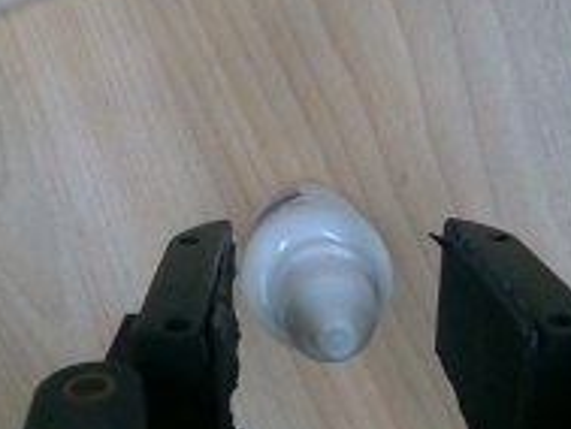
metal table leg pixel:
No metal table leg visible.
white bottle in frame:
1.
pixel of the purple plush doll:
Not in this picture.
